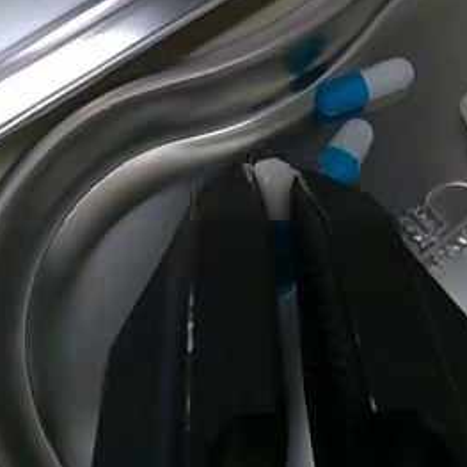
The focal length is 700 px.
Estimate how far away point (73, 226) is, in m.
0.15
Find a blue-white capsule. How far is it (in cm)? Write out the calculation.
Pixel: (350, 91)
Opposite edges: (314, 105), (413, 71)
Size in the image = √((413 - 314)² + (105 - 71)²) = 105 px
True size ≈ 2.4 cm
Depth = focal length · true size / size in the image = 700 · 2.4 / 105 = 16.0 cm
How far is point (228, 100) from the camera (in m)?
0.15
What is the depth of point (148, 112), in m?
0.14
